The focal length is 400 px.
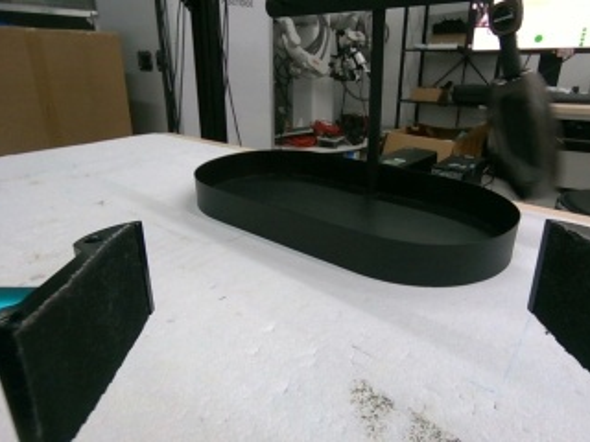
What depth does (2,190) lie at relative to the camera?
1.423ft

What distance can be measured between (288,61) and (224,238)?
300.7 cm

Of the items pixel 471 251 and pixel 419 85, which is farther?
pixel 419 85

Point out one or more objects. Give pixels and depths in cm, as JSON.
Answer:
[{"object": "tray", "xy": [349, 244], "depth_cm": 26.3}]

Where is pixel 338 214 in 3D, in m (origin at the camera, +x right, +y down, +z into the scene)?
(0.039, -0.006, 0.363)

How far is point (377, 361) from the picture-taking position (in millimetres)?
189

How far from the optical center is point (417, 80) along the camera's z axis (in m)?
3.208

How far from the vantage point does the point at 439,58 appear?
3.051 metres

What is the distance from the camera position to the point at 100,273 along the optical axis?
7.3 centimetres

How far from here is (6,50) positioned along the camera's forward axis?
1680mm

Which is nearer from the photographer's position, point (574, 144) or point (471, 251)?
point (471, 251)

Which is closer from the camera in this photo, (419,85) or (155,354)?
(155,354)

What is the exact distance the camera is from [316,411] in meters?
0.162

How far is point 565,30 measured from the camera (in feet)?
4.489

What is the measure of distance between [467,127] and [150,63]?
2.141 m

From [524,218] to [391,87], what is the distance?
3186 mm

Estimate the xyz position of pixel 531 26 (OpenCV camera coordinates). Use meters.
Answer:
(0.845, -0.694, 1.413)

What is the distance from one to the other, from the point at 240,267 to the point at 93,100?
2.052 metres
